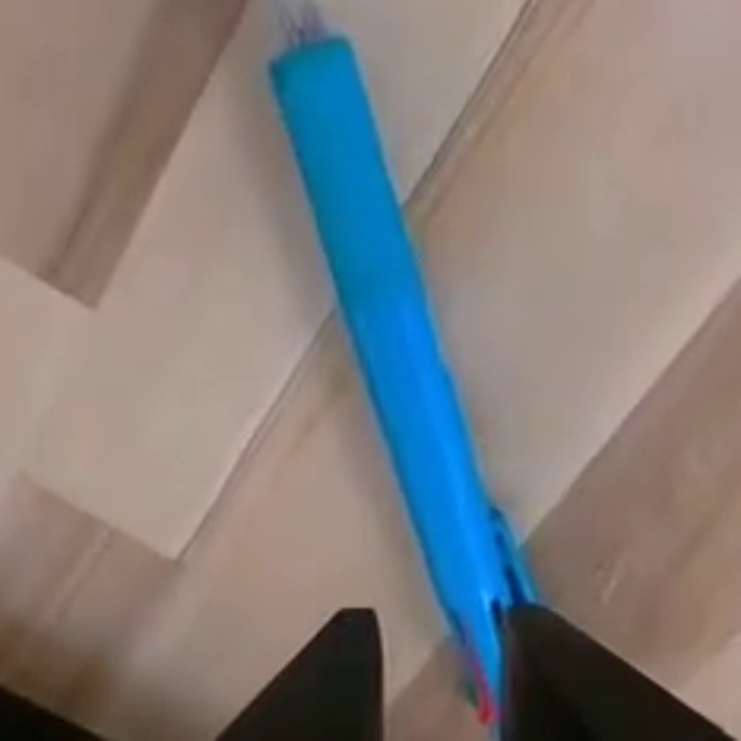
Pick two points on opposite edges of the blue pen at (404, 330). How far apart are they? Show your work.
Physical span ≈ 1.4 cm
Endpoints: (352, 348), (434, 321)
Span in pixels = √((434 - 352)² + (348 - 321)²) = 86 px
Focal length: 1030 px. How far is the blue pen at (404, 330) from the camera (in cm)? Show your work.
Depth = focal length · physical span / span in pixels = 1030 · 1.4 / 86 = 16.8 cm
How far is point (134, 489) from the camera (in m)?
0.193
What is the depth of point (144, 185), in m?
0.168
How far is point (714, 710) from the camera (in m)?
0.200
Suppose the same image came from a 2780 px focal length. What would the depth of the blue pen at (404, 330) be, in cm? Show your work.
Depth = focal length · physical span / span in pixels = 2780 · 1.4 / 86 = 45.3 cm
